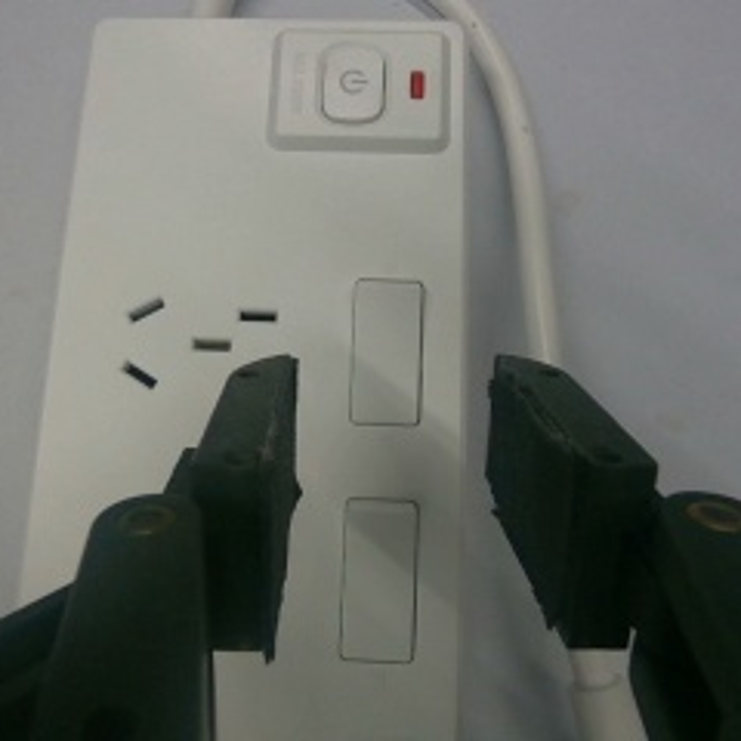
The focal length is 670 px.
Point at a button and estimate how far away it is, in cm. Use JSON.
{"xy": [353, 63], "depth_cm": 14.5}
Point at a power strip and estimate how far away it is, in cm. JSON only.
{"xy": [267, 239], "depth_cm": 14.0}
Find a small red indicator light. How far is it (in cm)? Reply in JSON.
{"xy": [415, 75], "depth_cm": 14.3}
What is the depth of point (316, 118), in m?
0.143
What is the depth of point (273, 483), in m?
0.072
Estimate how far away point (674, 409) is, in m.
0.153
